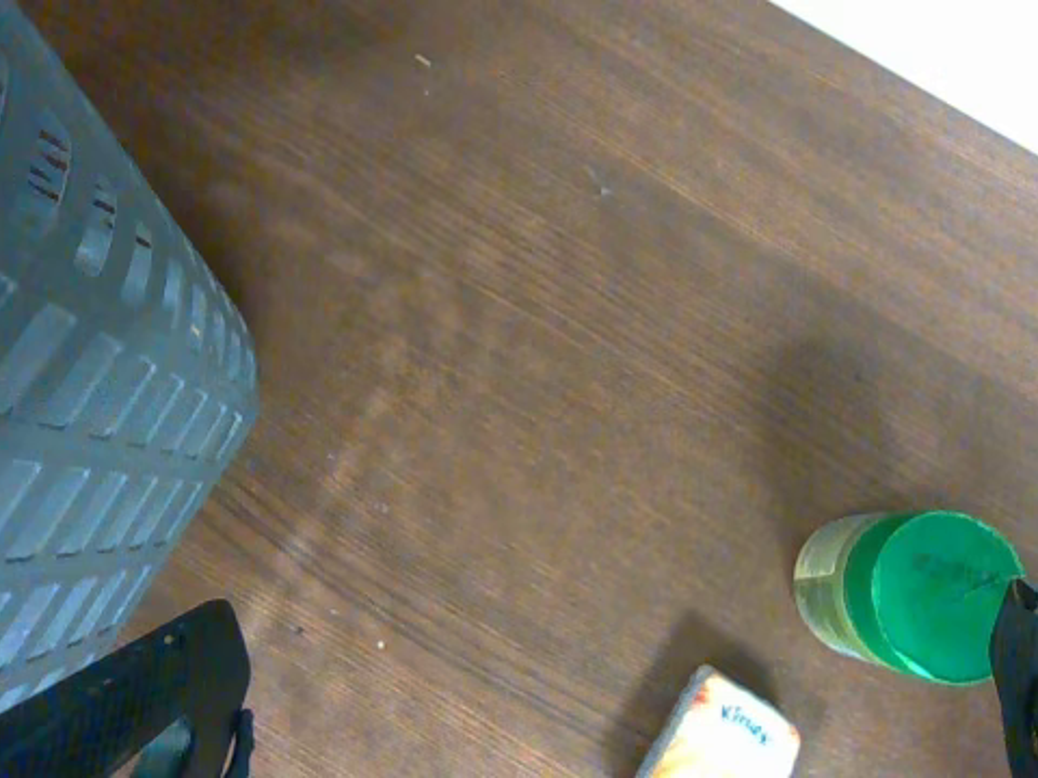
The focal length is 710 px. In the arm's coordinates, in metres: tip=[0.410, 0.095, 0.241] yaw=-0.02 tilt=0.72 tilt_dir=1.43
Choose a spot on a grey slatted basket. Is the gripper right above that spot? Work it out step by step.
Grey slatted basket: at (85, 357)
Going straight down, the gripper lands at: (541, 591)
Gap right in the picture ≈ -0.124 m
Gap up in the picture ≈ 0.060 m
Picture right, in the arm's axes = (cos(yaw), sin(yaw)) = (cos(-0.02), sin(-0.02)) = (1.000, -0.020)
Picture up, in the arm's axes = (-sin(yaw), cos(yaw)) = (0.020, 1.000)
Move = gap right * picture right + gap up * picture up = -0.124 * (1.000, -0.020) + 0.060 * (0.020, 1.000) = (-0.123, 0.062) m
New position = tip + move = (0.410, 0.095) + (-0.123, 0.062) = (0.287, 0.157) m
Distance to move = sqrt((-0.123)^2 + 0.062^2) = 0.138 m
Lined up (within 0.02 m)? 0.138 >= 0.02, so no
